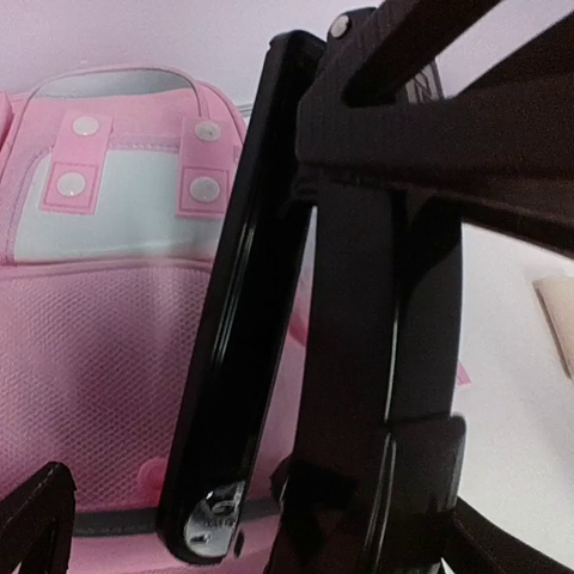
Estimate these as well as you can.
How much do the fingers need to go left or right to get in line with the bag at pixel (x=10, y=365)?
left 77 millimetres
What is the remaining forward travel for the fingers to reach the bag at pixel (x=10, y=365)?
34 millimetres
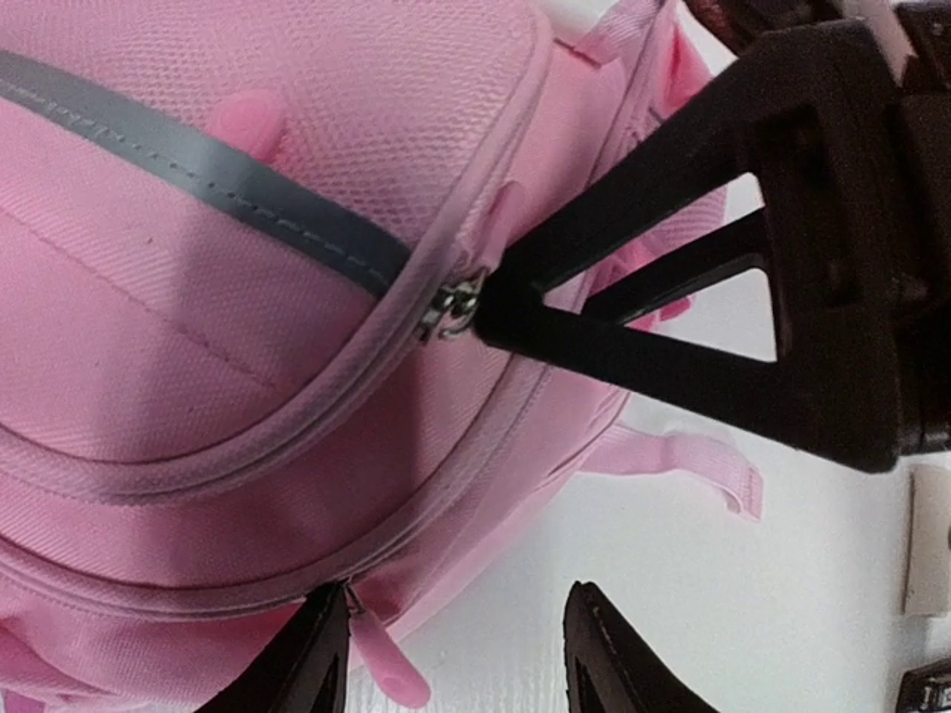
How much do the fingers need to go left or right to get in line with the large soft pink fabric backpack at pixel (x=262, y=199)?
left 31 millimetres
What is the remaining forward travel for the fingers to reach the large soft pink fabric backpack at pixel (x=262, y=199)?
12 millimetres
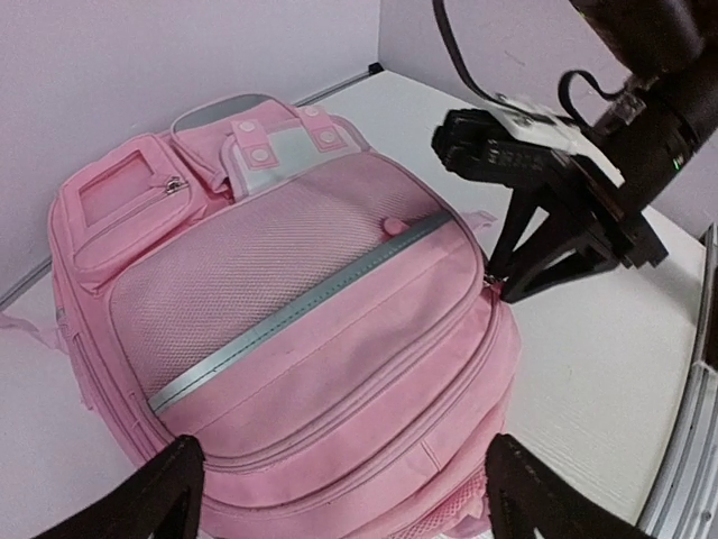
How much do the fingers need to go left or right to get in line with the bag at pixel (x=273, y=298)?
left 42 millimetres
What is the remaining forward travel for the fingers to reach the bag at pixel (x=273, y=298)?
113 millimetres
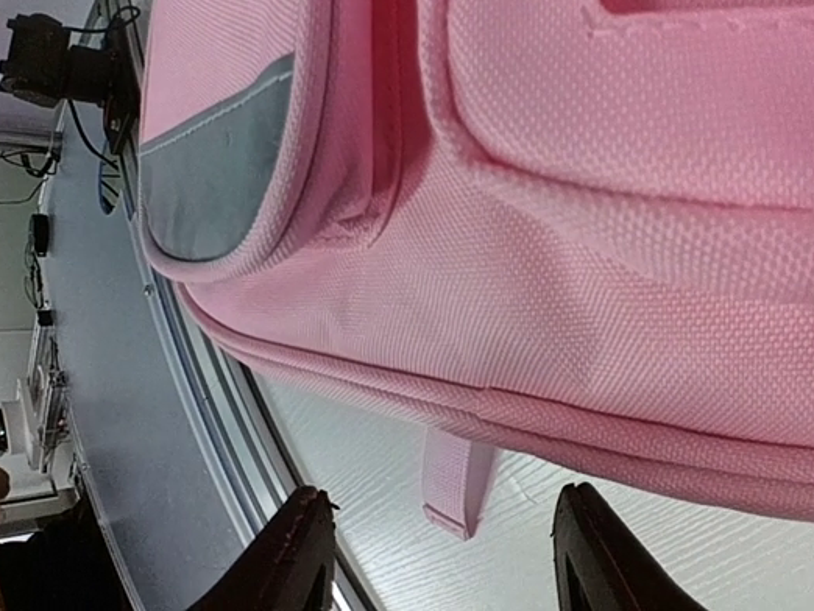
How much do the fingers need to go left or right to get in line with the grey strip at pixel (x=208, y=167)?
left 46 millimetres
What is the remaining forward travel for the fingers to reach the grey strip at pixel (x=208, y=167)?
26 millimetres
